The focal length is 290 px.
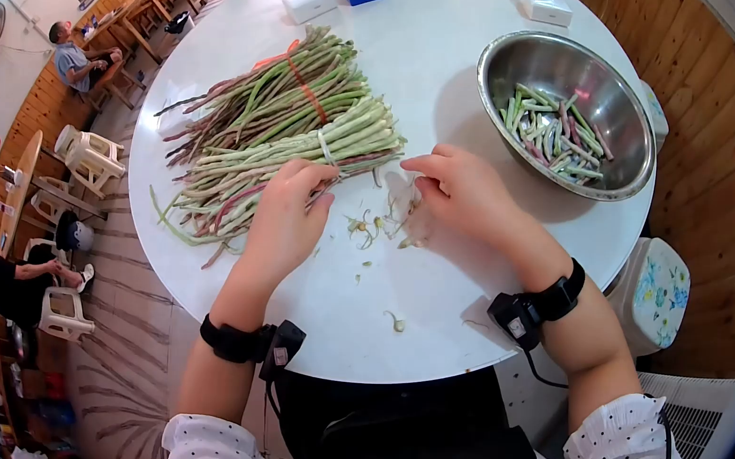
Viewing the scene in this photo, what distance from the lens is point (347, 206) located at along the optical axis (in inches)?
14.65

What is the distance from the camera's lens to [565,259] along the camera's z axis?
241 mm

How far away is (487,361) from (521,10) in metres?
0.66

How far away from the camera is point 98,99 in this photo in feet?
6.63

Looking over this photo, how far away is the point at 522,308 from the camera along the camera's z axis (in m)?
0.26

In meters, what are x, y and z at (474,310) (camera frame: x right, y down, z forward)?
(0.124, 0.094, 0.312)

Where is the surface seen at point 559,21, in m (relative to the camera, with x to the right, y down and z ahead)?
(0.425, -0.436, 0.401)

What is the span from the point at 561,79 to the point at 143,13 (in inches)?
167.15

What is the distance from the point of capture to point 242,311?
0.24 meters

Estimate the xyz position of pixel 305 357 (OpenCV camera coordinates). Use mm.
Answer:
(-74, 159, 330)

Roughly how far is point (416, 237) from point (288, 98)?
10.00 inches

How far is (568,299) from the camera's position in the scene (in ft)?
0.76

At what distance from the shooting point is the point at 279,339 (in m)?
0.27

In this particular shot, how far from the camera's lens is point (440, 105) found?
39.5 cm

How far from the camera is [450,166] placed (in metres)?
0.27
